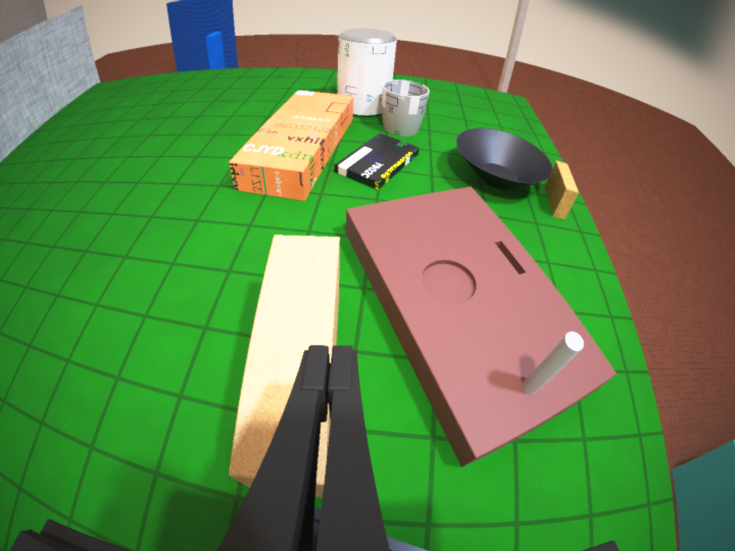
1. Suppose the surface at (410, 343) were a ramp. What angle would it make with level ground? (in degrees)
89
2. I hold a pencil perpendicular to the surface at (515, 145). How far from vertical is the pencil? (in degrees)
46
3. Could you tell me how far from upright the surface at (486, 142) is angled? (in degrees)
45
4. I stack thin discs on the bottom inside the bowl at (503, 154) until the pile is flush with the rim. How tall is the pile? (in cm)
3
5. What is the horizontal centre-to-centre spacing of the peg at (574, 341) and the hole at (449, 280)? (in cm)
9
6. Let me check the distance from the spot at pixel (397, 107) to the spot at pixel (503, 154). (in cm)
14
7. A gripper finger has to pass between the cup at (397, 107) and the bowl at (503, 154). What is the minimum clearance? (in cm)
6
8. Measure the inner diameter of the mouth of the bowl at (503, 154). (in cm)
11
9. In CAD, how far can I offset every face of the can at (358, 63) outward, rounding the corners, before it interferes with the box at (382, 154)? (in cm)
6
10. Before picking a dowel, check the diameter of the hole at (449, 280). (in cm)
4
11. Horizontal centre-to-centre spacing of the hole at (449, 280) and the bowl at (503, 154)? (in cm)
20
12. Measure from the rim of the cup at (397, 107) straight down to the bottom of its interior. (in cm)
5
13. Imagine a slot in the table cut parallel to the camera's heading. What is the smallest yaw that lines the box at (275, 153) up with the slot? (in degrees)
8
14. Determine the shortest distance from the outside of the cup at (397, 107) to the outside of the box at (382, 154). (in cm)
2
